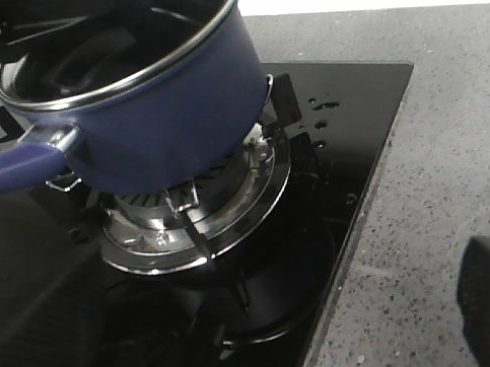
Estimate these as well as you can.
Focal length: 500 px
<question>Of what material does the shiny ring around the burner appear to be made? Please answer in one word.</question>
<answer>Metal</answer>
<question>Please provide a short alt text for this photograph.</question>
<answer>A blue pot rests on a gas burner beside a speckled grey countertop.</answer>
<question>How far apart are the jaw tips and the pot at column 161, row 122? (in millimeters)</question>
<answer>177</answer>
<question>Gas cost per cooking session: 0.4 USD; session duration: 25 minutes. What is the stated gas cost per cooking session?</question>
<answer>0.4 USD</answer>
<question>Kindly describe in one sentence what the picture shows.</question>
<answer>The picture shows a blue cooking vessel with a dark interior standing on a gas burner set in a glossy black stove surface, next to a speckled grey counter.</answer>
